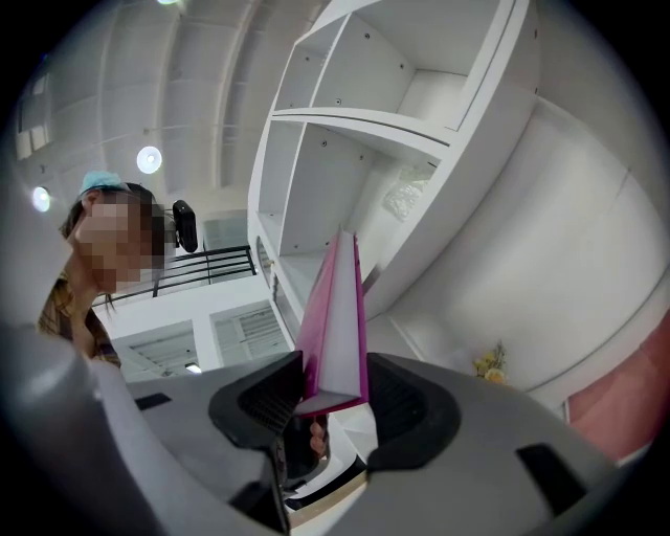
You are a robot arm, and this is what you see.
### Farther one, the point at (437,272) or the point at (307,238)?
The point at (307,238), I'd say.

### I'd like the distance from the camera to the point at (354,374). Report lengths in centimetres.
8.3 cm or so.

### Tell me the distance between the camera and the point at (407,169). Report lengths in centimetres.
Maybe 32.7 cm.

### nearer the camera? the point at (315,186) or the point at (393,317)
The point at (315,186), it seems.

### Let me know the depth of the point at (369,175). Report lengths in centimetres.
The depth is 42.3 cm.

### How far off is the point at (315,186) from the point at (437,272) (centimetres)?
Roughly 36.6 cm in a straight line.

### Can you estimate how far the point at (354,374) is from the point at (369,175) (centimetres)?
Around 48.8 cm.

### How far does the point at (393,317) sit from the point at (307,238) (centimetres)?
Close to 36.5 cm.

